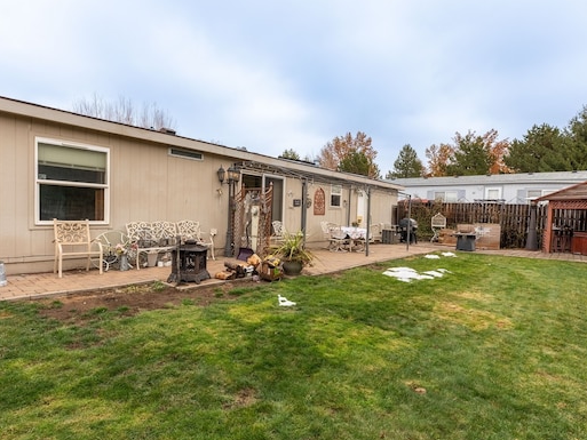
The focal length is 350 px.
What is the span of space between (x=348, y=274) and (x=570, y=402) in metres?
4.35

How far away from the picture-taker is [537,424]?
208 centimetres

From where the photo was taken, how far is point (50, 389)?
238cm

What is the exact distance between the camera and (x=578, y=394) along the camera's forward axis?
2.43 metres

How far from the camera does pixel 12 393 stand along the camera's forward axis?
90.9 inches

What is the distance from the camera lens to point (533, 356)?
3.09 metres

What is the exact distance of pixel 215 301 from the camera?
459 centimetres

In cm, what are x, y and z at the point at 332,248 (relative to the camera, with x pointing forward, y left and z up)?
(1094, -123, -89)

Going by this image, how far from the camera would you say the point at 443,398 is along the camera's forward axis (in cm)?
235

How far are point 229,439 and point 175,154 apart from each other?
261 inches

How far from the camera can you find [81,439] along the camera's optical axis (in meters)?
1.87

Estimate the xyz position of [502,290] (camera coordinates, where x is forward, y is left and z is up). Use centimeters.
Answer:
(561, -343, -116)

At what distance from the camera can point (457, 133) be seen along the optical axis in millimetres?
28813

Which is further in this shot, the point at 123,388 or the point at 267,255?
the point at 267,255

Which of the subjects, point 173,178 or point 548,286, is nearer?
point 548,286

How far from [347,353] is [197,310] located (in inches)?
76.3

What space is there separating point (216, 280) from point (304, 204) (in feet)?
16.9

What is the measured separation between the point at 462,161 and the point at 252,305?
27465mm

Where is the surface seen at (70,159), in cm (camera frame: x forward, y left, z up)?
(617, 376, 103)

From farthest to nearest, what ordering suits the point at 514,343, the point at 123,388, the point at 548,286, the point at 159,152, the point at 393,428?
the point at 159,152
the point at 548,286
the point at 514,343
the point at 123,388
the point at 393,428

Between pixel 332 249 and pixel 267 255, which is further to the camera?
pixel 332 249

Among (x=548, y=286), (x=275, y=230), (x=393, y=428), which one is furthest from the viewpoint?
(x=275, y=230)

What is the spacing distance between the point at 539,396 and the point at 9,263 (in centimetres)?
688
